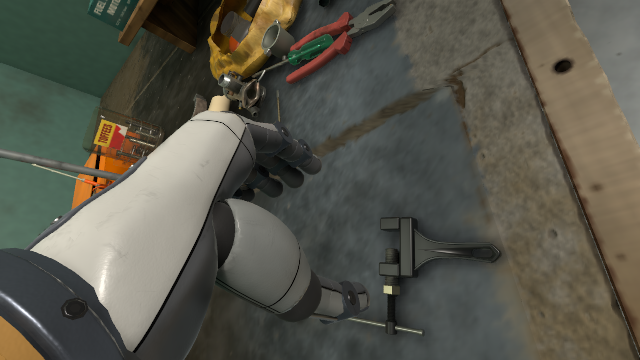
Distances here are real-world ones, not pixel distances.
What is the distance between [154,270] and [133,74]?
143.9 centimetres

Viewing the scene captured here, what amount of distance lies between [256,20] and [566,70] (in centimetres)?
46.2

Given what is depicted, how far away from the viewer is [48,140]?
1356 millimetres

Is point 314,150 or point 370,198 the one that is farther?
point 314,150

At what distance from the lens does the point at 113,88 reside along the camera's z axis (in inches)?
56.68

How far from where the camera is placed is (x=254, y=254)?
9.7 centimetres

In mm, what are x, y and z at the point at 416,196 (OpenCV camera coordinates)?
(98, 17, 315)

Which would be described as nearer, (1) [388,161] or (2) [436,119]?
(2) [436,119]

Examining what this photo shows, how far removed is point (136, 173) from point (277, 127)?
0.092 metres

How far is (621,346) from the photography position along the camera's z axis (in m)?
0.199

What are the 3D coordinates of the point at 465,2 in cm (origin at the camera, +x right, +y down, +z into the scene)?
(15.5, -18.9, 33.1)

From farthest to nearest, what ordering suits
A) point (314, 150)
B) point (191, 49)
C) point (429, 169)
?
1. point (191, 49)
2. point (314, 150)
3. point (429, 169)

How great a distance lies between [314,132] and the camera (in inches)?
17.36

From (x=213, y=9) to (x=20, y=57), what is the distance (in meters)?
1.112

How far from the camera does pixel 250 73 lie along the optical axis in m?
0.580

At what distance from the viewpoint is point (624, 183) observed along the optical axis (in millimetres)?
215

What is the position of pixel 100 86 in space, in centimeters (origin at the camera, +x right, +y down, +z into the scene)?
(-107.2, -45.7, 151.8)

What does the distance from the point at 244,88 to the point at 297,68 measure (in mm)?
94

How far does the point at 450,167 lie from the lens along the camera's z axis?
0.981 ft

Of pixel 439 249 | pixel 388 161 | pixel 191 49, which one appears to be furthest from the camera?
pixel 191 49

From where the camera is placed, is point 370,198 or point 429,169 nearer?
point 429,169

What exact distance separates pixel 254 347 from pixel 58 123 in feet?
5.091

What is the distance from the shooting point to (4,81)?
131.5cm
